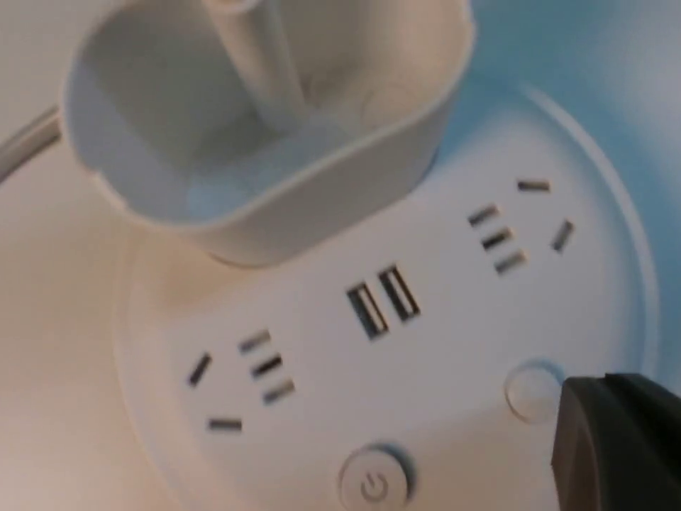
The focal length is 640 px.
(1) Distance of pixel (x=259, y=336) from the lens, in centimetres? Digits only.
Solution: 15.1
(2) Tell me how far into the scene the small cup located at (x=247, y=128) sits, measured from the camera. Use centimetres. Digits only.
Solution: 15.7
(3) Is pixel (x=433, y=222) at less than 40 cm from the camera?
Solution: yep
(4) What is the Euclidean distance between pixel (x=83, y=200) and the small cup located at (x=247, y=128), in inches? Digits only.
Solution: 1.8
